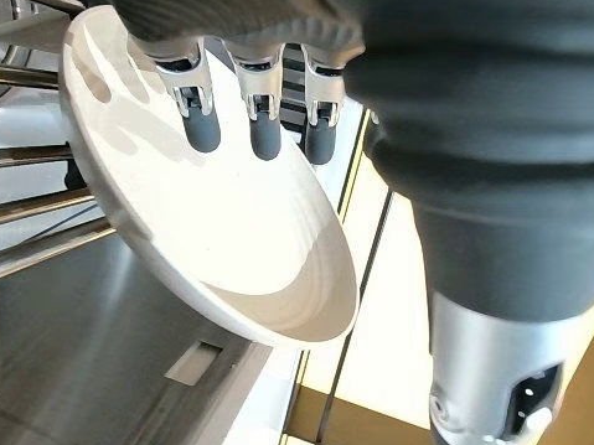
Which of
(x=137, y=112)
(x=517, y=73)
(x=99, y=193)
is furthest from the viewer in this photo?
(x=137, y=112)

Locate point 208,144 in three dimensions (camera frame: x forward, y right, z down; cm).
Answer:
(18.9, -4.3, -3.8)

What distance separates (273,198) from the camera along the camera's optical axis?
0.998 feet

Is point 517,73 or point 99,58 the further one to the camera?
point 99,58

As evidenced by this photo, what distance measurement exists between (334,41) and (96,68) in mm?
137

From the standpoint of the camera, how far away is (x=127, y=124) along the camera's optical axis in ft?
0.65

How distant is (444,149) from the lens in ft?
0.18

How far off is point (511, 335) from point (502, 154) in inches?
1.20

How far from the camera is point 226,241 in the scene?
10.00 inches

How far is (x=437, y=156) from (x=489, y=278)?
21 millimetres

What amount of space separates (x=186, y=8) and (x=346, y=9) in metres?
0.04

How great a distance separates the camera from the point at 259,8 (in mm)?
76

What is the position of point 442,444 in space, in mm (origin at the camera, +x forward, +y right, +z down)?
(83, 31, 48)

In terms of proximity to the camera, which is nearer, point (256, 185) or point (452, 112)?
point (452, 112)

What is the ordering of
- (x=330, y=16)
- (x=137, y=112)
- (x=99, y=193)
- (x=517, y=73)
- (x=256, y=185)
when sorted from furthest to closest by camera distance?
(x=256, y=185), (x=137, y=112), (x=99, y=193), (x=330, y=16), (x=517, y=73)

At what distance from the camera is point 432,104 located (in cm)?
5.2

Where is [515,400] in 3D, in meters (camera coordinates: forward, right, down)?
(0.068, 0.039, 0.032)

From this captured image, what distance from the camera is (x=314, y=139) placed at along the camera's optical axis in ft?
0.64

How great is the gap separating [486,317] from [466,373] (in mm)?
14

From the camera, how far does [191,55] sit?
0.434 feet

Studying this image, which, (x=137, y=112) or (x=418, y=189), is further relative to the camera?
(x=137, y=112)

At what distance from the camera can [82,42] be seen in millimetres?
170
